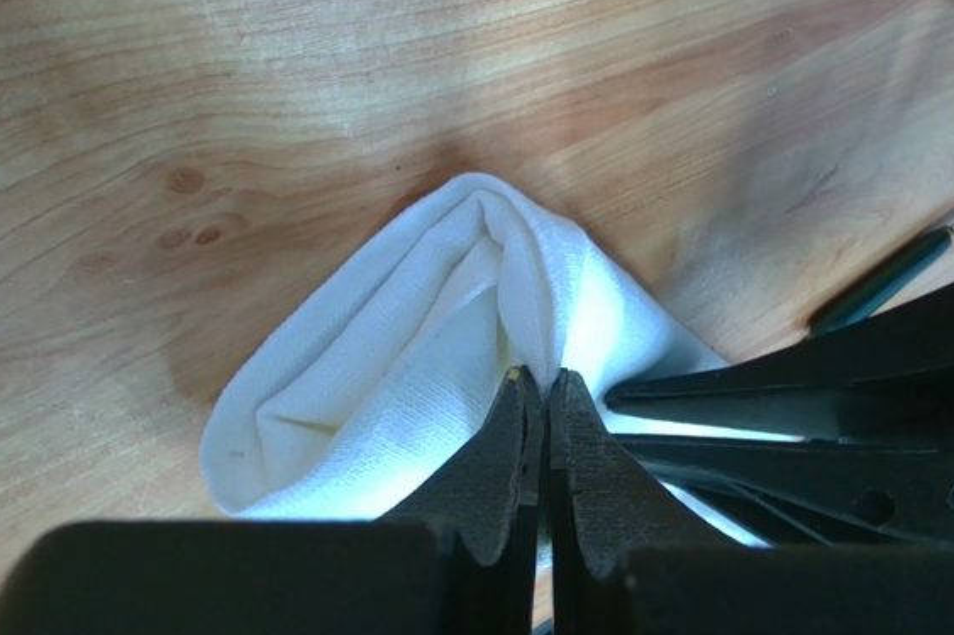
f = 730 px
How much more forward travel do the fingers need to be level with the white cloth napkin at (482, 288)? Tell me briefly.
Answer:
It's 15mm.
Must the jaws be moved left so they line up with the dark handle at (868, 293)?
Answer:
No.
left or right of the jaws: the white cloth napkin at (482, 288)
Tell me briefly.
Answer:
For the white cloth napkin at (482, 288), it's left.
